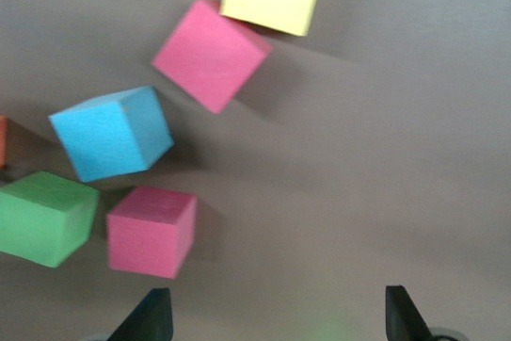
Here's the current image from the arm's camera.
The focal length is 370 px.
Nudging the green block @ column 47, row 209 sideways with fingers on its left side in the camera's view: away from the gripper or toward the gripper?
toward the gripper
Loading items starting from the right side of the image, is the crimson block @ column 151, row 223 loaded after or before the green block @ column 47, row 209?
before
For someone being photographed and looking back at this camera, is the crimson block @ column 151, row 223 on their right or left?
right
